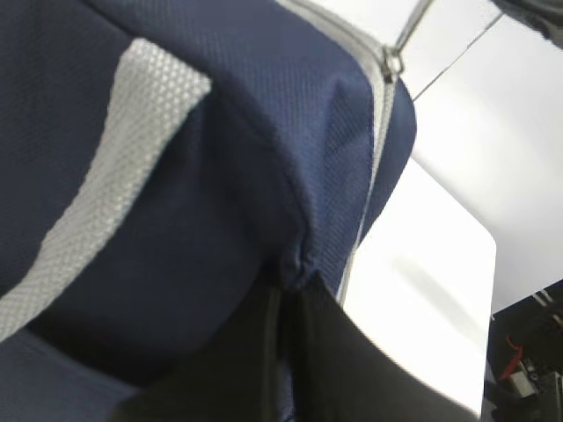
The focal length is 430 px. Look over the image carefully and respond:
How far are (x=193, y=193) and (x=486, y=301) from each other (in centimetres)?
57.4

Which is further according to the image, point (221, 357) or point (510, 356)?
point (510, 356)

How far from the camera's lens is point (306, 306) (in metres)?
0.093

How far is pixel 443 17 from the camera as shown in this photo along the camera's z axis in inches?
24.87

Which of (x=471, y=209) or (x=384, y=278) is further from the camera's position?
(x=471, y=209)

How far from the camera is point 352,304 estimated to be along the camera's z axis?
1.413 feet

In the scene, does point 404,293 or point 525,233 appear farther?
point 525,233

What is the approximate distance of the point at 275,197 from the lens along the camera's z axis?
0.107 m

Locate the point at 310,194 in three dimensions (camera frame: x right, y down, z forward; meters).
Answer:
(0.007, 0.000, 0.104)

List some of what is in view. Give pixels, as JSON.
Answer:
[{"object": "grey webbing handle", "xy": [106, 193]}]

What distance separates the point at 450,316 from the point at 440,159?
0.310 meters

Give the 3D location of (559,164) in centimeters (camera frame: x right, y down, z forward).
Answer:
(42.1, -4.8, 66.4)

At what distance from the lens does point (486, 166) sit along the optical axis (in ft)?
2.338

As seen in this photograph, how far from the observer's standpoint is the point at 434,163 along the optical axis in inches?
29.37

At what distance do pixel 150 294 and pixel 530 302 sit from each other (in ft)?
4.630

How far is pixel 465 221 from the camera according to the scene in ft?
2.326

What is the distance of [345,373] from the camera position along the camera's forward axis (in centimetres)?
6.9

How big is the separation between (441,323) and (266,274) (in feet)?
1.468
